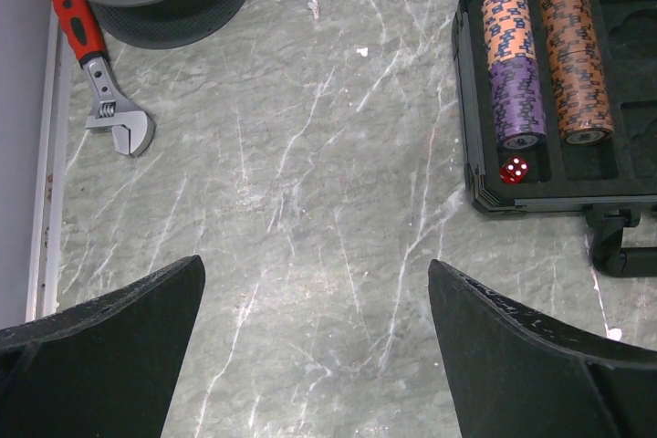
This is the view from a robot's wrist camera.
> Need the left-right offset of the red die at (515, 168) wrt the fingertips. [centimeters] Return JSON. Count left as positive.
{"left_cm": -16.0}
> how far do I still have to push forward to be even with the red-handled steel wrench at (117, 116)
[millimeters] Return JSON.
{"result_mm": 254}
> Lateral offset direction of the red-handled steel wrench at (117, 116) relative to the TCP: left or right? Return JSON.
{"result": "left"}
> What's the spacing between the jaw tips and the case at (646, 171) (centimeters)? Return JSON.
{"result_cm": 32.3}
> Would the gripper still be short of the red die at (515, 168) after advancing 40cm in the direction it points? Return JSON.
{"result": false}
